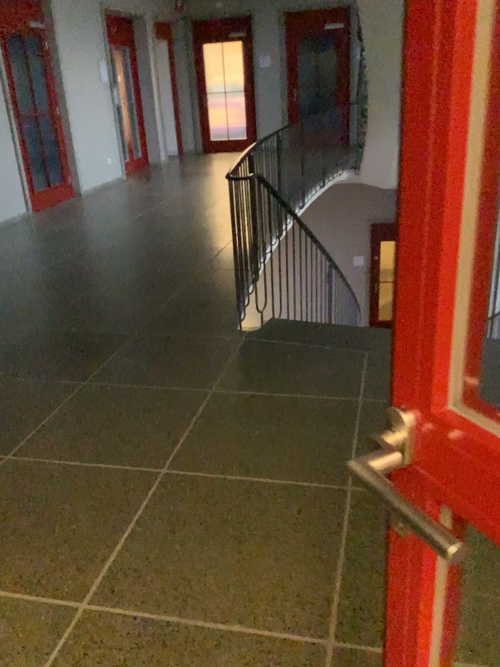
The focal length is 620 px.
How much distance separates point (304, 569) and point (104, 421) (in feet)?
4.16

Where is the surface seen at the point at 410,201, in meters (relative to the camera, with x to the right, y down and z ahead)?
(0.14, -0.12, 0.56)

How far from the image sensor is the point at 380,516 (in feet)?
6.69

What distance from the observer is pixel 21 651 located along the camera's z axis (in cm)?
167

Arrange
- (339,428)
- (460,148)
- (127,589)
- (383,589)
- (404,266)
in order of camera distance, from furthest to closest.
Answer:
(339,428) → (127,589) → (383,589) → (404,266) → (460,148)

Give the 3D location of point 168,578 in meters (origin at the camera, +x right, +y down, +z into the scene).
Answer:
(-0.25, 0.75, 1.89)

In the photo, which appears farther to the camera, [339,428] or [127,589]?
[339,428]

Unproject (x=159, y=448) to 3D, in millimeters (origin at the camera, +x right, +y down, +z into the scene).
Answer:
(-374, 479, 2578)

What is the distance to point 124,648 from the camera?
166 centimetres

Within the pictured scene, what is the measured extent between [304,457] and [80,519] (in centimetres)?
87

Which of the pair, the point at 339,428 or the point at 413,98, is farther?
the point at 339,428

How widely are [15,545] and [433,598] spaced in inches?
68.4

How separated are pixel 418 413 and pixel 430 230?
18cm

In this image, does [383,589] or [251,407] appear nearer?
[383,589]

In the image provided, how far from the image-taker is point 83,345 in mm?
3645

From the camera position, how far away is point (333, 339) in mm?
3515

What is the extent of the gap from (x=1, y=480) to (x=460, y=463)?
222 cm

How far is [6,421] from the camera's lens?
285cm

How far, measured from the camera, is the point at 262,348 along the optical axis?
11.4 feet

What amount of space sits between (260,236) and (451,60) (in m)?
3.14

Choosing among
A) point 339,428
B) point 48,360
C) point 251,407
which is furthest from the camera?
point 48,360

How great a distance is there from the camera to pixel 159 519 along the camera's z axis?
2.16 meters

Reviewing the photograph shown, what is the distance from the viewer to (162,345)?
3.59 metres
